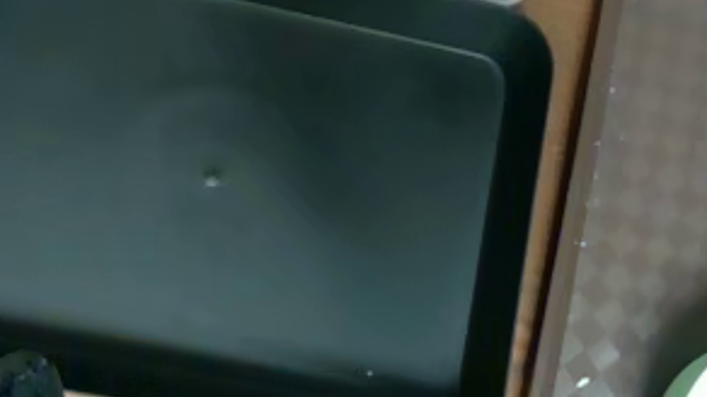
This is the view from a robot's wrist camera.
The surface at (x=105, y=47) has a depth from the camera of 35.2 cm.
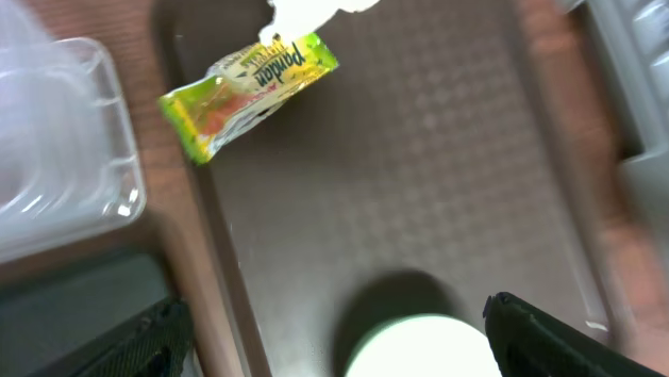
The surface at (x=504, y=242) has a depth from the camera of 28.7 cm.
